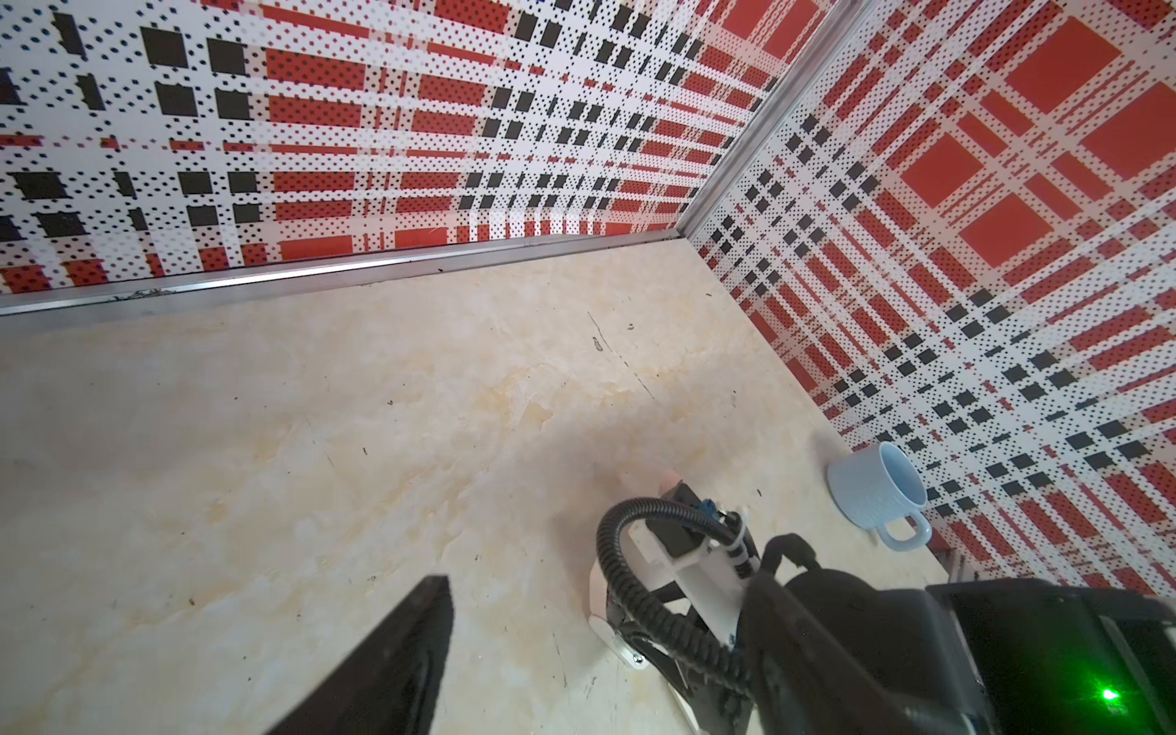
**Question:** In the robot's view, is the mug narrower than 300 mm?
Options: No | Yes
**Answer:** Yes

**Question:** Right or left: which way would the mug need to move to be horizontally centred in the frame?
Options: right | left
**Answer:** left

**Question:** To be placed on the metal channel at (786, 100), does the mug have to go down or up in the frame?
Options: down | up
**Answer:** up

